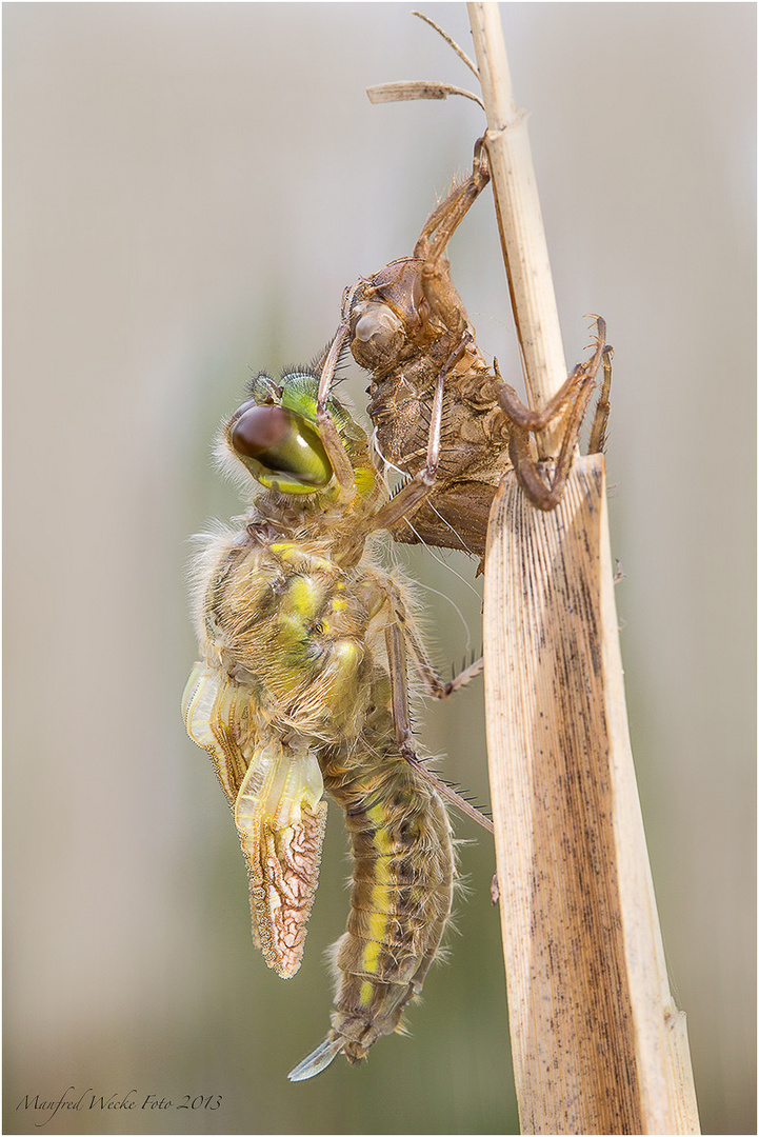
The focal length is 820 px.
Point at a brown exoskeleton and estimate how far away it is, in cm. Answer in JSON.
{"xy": [475, 395], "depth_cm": 3.3}
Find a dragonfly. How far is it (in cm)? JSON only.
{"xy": [325, 697], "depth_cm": 3.7}
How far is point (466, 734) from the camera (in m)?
0.050
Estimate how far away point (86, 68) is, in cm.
5.5
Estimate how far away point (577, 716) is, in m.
0.026
